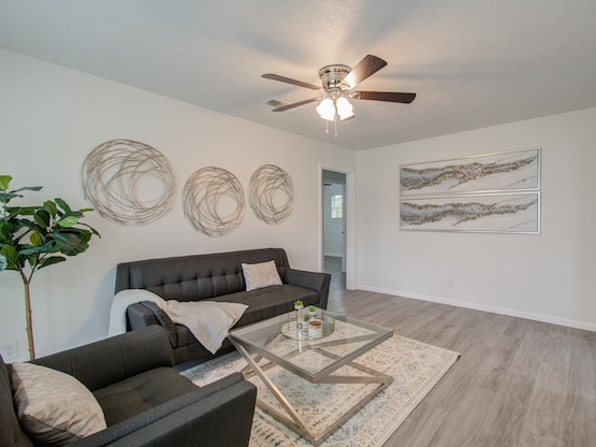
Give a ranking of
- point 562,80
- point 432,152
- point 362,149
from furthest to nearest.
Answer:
point 362,149, point 432,152, point 562,80

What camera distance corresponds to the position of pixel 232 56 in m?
2.35

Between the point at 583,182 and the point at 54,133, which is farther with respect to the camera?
the point at 583,182

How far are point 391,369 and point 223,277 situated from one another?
1908 millimetres

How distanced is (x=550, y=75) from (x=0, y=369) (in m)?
3.92

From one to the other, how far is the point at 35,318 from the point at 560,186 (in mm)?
5366

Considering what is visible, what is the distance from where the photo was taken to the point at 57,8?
6.21 ft

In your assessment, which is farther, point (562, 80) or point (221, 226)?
point (221, 226)

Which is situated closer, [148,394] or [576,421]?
[148,394]

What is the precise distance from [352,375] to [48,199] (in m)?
2.84

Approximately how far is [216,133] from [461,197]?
339 cm

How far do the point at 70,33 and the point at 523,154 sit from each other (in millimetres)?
4645

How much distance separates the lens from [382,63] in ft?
6.16

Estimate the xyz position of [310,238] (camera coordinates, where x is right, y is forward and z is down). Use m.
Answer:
(0.21, 4.76, 0.22)

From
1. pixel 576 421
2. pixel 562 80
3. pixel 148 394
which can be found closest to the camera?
pixel 148 394

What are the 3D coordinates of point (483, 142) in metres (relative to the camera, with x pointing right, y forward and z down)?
(2.51, 4.05, -1.09)

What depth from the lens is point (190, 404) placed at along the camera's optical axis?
1142 millimetres

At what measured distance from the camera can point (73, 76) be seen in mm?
2697

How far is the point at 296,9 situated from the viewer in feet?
5.92

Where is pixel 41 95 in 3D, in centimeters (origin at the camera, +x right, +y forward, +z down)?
(-205, 257, -103)

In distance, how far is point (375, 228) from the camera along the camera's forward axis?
5277mm

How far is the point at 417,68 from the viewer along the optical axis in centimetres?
243

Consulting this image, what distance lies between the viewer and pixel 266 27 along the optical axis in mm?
1985
